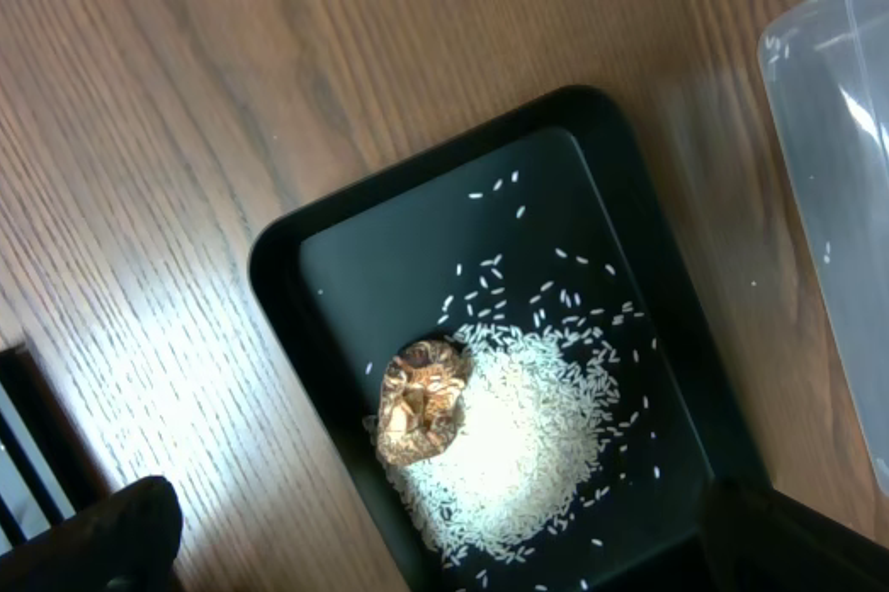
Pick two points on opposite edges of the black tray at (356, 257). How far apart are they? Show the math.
Physical span ~ 19.4 cm
Edge pixels: (353, 477), (703, 315)
Apparent span = sqrt((703 - 353)**2 + (477 - 315)**2) = 386 px
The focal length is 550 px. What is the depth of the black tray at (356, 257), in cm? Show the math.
Distance = focal length * physical span / apparent span = 550 * 19.4 / 386 = 27.6 cm
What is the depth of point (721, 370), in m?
0.28
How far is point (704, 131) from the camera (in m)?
0.30
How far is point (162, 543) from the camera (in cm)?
9.0
